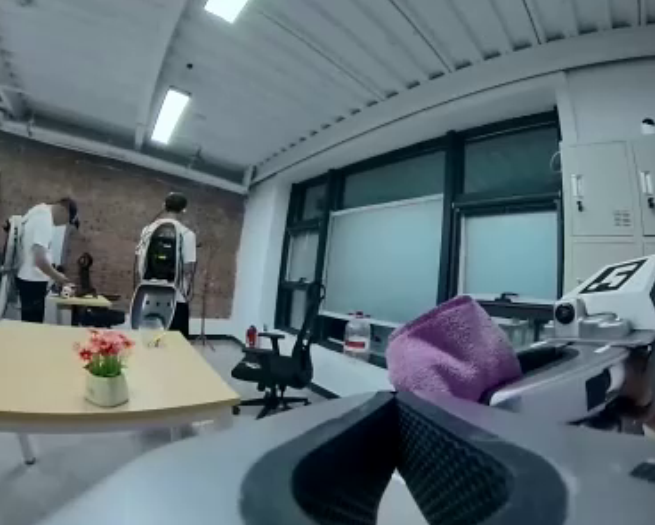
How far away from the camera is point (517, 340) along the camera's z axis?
1.50m

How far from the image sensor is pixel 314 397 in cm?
254.8

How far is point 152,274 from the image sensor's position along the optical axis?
6.324ft

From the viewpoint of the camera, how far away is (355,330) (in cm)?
250.9

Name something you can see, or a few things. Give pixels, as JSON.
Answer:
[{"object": "cloth", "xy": [449, 347]}, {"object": "flower pot", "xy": [105, 369]}]

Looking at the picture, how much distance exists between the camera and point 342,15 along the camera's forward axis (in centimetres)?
147.4

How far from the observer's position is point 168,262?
1.98 meters

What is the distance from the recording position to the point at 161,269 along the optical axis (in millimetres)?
1957
